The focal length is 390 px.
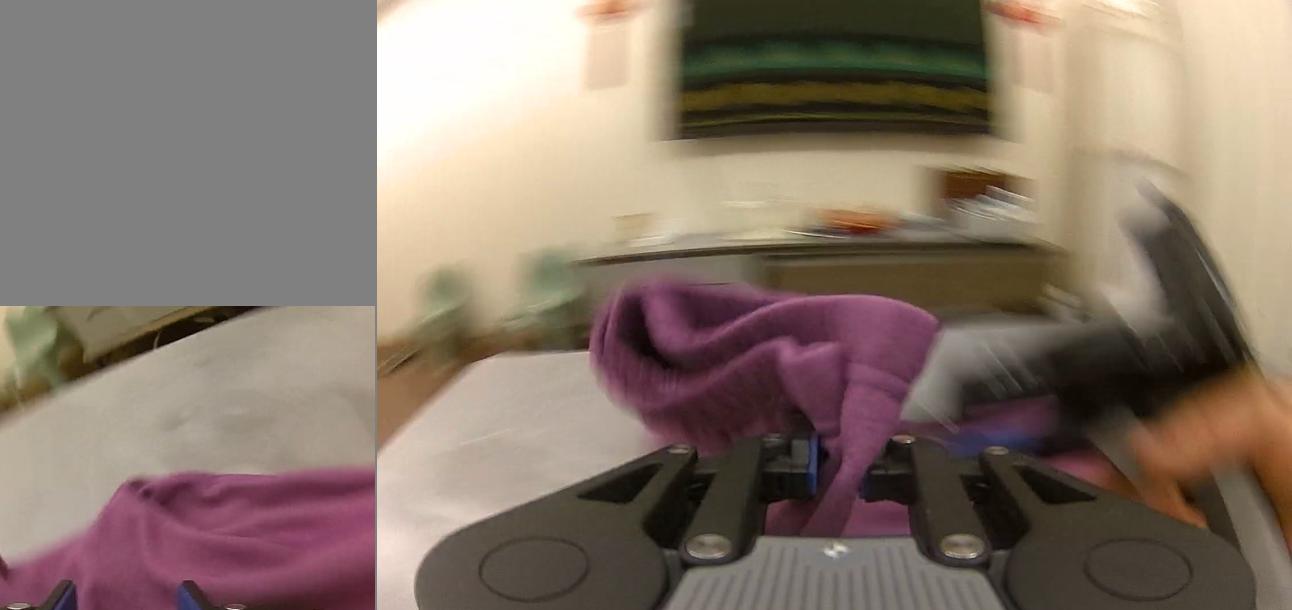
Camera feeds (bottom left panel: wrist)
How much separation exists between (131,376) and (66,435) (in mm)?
87

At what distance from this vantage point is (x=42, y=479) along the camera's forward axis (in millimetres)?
322

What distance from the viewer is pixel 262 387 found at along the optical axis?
28.3 centimetres

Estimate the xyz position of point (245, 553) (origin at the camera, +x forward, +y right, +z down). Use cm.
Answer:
(15.1, 2.3, 3.7)

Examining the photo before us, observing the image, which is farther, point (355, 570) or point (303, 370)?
point (303, 370)

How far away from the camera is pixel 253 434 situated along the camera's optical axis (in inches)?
9.92

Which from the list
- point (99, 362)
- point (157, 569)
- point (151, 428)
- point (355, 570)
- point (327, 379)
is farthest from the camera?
point (99, 362)

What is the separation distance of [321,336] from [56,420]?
27.5 cm

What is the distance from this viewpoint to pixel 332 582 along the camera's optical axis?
0.13 metres

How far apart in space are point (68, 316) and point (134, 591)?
145.7cm

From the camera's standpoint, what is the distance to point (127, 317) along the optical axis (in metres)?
1.37

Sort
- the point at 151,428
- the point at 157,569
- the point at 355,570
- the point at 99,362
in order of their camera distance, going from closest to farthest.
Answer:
the point at 355,570 < the point at 157,569 < the point at 151,428 < the point at 99,362

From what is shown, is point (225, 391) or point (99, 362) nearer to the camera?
point (225, 391)

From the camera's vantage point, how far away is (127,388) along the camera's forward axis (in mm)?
367

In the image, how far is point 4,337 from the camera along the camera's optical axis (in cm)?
190.3

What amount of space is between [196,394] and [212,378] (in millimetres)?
21

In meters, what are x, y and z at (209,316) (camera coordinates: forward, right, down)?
(1.385, 0.095, -0.526)

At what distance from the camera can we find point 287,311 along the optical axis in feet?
1.14

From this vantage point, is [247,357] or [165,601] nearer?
[165,601]

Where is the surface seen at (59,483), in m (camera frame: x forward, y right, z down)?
(0.305, -0.104, 0.020)

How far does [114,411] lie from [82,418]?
0.04m

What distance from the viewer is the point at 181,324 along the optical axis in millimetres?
1492

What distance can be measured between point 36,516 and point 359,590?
0.24m
